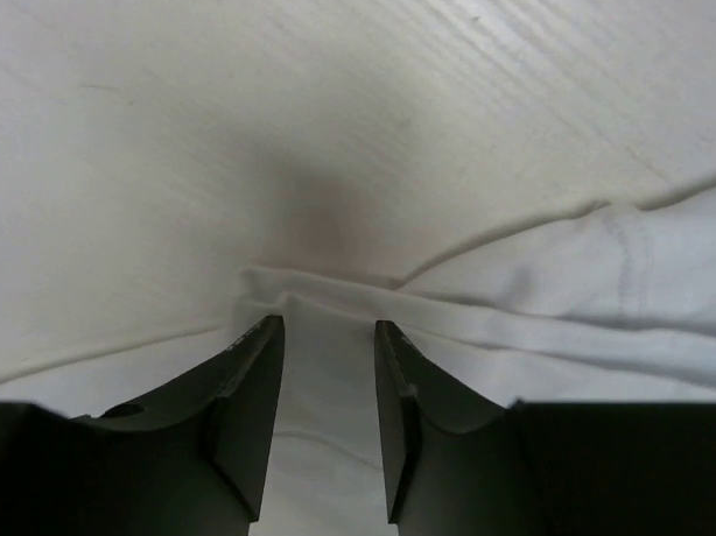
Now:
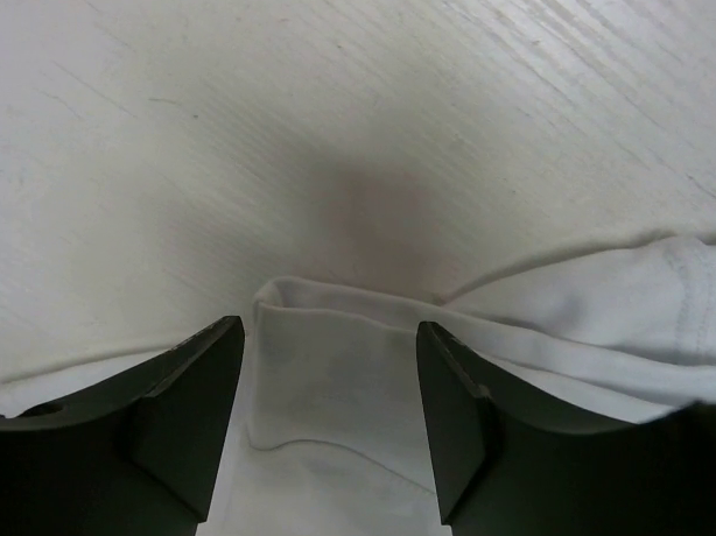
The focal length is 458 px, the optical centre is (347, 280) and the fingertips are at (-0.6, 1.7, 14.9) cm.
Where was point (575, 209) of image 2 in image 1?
[522, 183]
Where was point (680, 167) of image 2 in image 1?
[617, 138]
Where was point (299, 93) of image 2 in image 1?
[241, 77]
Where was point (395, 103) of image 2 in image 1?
[341, 83]
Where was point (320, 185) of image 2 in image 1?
[272, 174]
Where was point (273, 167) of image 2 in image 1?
[223, 157]
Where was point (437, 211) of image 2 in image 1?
[391, 192]
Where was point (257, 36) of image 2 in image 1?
[189, 15]
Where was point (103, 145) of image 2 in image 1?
[37, 138]
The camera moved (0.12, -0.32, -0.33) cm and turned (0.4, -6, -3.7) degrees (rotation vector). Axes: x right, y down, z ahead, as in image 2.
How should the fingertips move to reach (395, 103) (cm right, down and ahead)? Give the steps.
Match in image 1: (341, 83)
Lens distortion: small
With the camera's turn undone = (341, 83) rotated by (-0.4, 6, 3.7) degrees = (402, 87)
Shift in y = 87 - 103 = -16 px
Pixels from centre = 87 - 280 = -193 px
Depth = (focal length · move down - pixels from centre · move ahead) / shift = (458 · (-0.32) - (-193) · (-0.33)) / (-16) = (-146.56 - 63.69) / (-16) = -210.25 / (-16) = 13.1 cm
Right of the camera = (x - centre x) · depth / focal length = (395 - 347) · 13.1 / 458 = 1.4 cm
Down from the camera = (y - centre y) · depth / focal length = (103 - 280) · 13.1 / 458 = -5.1 cm
Offset = (right, down, depth) - fingertips = (1.4, -5.1, 13.1) - (-0.6, 1.7, 14.9) = (2.0, -6.8, -1.8) cm
Would the fingertips close on that exact spot? no
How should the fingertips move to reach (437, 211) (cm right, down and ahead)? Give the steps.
Match in image 1: (391, 192)
Lens distortion: small
With the camera's turn undone = (391, 192) rotated by (-0.4, 6, 3.7) degrees = (446, 199)
Shift in y = 199 - 211 = -12 px
Pixels from centre = 199 - 280 = -81 px
Depth = (focal length · move down - pixels from centre · move ahead) / shift = (458 · (-0.32) - (-81) · (-0.33)) / (-12) = (-146.56 - 26.73) / (-12) = -173.29 / (-12) = 14.4 cm
Right of the camera = (x - centre x) · depth / focal length = (437 - 347) · 14.4 / 458 = 2.8 cm
Down from the camera = (y - centre y) · depth / focal length = (211 - 280) · 14.4 / 458 = -2.2 cm
Offset = (right, down, depth) - fingertips = (2.8, -2.2, 14.4) - (-0.6, 1.7, 14.9) = (3.4, -3.9, -0.5) cm
Would the fingertips close on that exact spot? no
